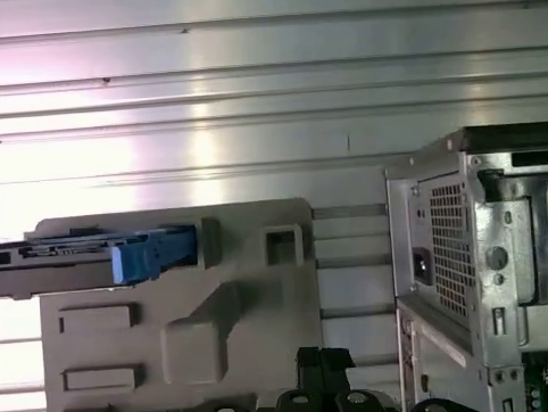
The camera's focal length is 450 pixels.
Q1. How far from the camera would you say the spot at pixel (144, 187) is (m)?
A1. ~0.368 meters

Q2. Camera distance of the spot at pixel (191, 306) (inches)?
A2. ~14.0 inches

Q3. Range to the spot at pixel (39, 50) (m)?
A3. ~0.374 meters

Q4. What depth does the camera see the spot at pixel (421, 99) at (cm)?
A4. ~36.1 centimeters

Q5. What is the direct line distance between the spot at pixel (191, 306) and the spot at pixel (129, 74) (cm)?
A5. ~19.4 centimeters

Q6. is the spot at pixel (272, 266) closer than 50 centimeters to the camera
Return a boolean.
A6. true

